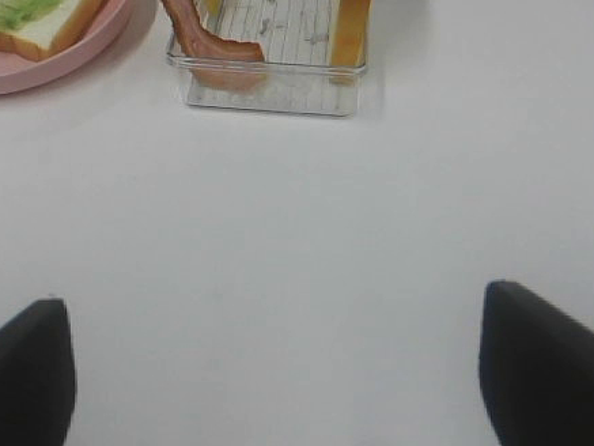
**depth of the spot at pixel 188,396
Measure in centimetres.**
35.4

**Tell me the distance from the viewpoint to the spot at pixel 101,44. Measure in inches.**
18.9

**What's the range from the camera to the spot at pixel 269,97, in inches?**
18.0

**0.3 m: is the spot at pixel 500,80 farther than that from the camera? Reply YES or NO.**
YES

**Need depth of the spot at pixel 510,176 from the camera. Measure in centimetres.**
43.7

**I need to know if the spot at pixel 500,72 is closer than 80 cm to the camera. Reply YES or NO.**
YES

